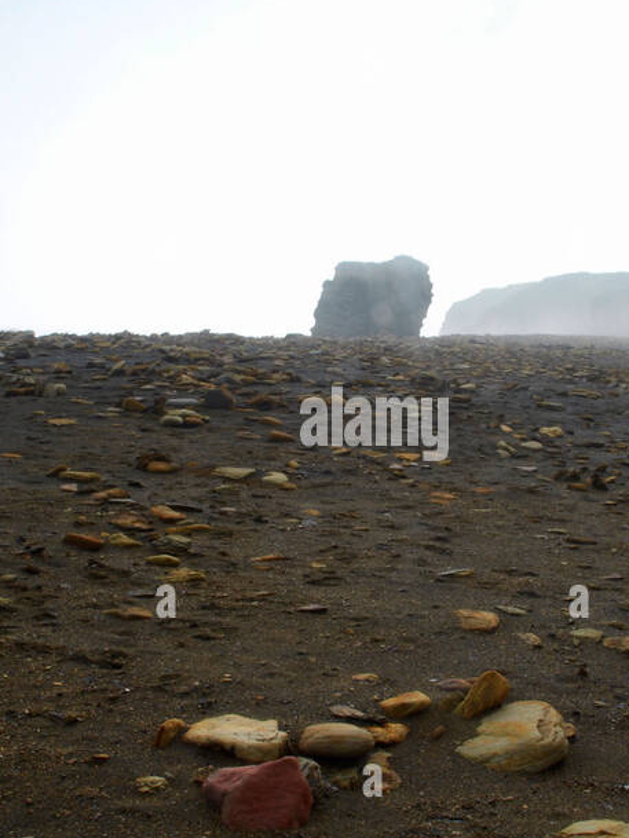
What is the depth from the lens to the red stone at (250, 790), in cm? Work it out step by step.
Edge pixels: (202, 793), (312, 793)
True span across the line of sight ≈ 35.3 cm
Span in pixels = 312 - 202 = 110 px
Focal length ≈ 1010 px
Depth = focal length * true span / span in pixels = 1010 * 35.3 / 110 = 324.1 cm
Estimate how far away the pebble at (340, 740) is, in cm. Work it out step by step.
Edge pixels: (297, 739), (375, 745)
True span across the line of sight ≈ 28.4 cm
Span in pixels = sqrt((375 - 297)^2 + (745 - 739)^2) = 78 px
Depth = focal length * true span / span in pixels = 1010 * 28.4 / 78 = 367.7 cm
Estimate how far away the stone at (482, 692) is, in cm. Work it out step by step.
Edge pixels: (461, 718), (504, 675)
True span across the line of sight ≈ 24.7 cm
Span in pixels = sqrt((504 - 461)^2 + (718 - 675)^2) = 61 px
Depth = focal length * true span / span in pixels = 1010 * 24.7 / 61 = 409.0 cm
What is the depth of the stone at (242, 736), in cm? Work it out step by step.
Edge pixels: (184, 732), (288, 744)
True span across the line of sight ≈ 37.4 cm
Span in pixels = sqrt((288 - 184)^2 + (744 - 732)^2) = 105 px
Depth = focal length * true span / span in pixels = 1010 * 37.4 / 105 = 359.8 cm
